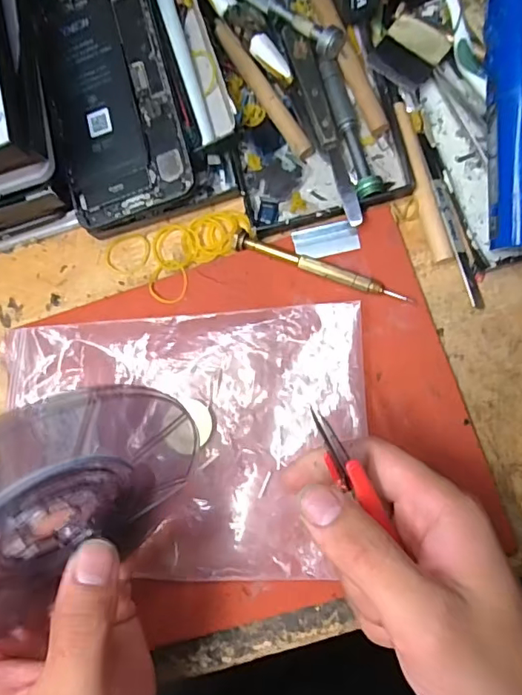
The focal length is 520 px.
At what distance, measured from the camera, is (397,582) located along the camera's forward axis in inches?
7.23

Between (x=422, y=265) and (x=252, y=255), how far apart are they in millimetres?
101

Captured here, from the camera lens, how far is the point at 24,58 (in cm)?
27.3

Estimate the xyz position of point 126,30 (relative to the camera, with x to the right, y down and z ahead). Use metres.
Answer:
(-0.080, -0.188, 0.308)

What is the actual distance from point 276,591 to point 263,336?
0.142 m

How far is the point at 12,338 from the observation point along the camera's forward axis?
1.049 ft

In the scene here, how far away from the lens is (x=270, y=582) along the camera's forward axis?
287 mm

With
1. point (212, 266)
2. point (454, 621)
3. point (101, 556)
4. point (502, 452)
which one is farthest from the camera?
point (212, 266)

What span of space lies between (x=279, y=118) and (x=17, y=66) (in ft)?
0.474

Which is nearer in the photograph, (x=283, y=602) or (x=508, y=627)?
(x=508, y=627)

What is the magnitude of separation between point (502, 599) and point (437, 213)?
20.2 centimetres

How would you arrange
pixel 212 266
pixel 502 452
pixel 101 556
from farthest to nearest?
pixel 212 266, pixel 502 452, pixel 101 556

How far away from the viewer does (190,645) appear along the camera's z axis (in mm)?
291

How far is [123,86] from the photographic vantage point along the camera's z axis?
1.012ft

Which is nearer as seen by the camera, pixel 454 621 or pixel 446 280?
pixel 454 621

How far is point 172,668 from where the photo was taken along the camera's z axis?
290mm

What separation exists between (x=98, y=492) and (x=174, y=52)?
0.260 meters

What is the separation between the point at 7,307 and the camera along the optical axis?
338mm

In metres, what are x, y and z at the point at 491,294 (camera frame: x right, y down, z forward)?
(0.132, -0.030, 0.299)

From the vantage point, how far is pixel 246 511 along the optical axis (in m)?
0.291

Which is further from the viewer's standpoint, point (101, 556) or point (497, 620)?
point (101, 556)

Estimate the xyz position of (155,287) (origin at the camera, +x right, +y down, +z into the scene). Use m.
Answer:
(-0.065, -0.037, 0.323)

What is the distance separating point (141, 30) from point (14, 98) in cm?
9.6
